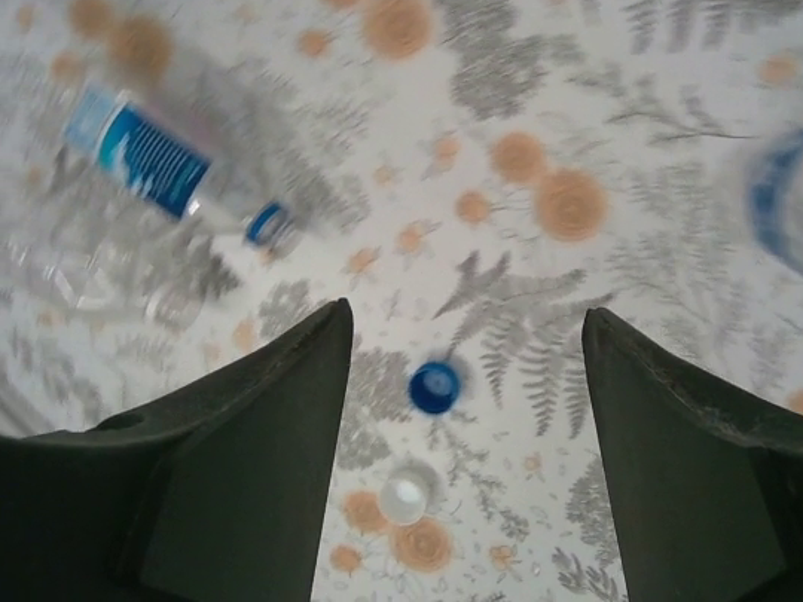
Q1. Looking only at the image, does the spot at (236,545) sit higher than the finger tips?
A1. No.

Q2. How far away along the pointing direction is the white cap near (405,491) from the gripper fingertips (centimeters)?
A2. Close to 3.6 cm.

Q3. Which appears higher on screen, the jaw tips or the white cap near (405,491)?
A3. The jaw tips are higher in the photo.

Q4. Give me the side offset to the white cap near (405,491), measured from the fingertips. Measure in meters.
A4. For the white cap near (405,491): 0.042 m left.

